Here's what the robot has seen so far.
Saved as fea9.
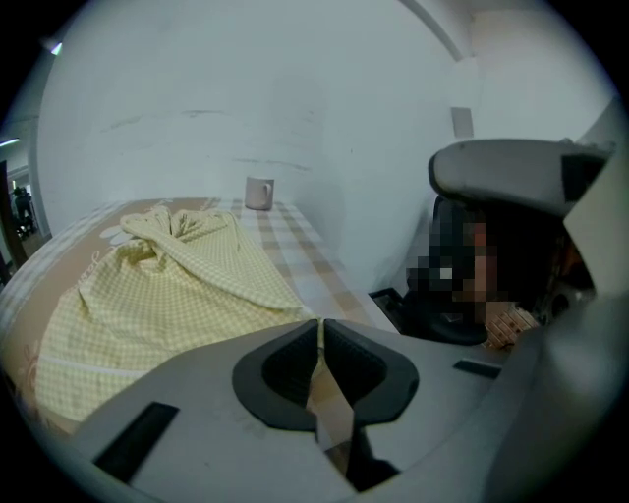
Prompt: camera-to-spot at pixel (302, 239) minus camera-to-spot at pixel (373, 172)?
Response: -0.324 m

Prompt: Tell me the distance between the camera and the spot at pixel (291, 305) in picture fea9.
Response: 0.149 m

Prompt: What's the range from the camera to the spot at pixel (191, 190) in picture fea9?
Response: 0.397 m

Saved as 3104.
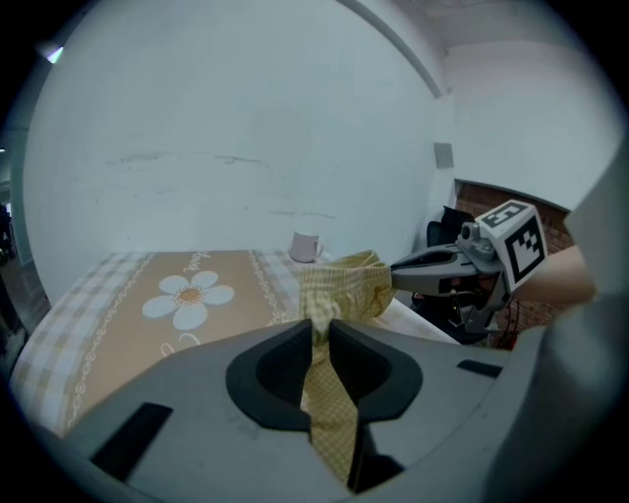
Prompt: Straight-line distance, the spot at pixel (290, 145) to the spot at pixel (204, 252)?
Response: 0.441 m

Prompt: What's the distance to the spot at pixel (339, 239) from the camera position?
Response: 0.683 m

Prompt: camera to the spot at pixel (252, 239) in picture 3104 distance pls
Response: 0.483 m

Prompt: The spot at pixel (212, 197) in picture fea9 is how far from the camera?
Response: 0.441 m

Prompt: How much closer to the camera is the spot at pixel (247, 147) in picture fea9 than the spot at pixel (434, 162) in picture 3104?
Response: 0.524 m

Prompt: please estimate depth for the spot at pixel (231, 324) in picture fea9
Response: 0.128 m

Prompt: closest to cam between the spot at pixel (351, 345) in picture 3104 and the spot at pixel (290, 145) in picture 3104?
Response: The spot at pixel (351, 345) in picture 3104

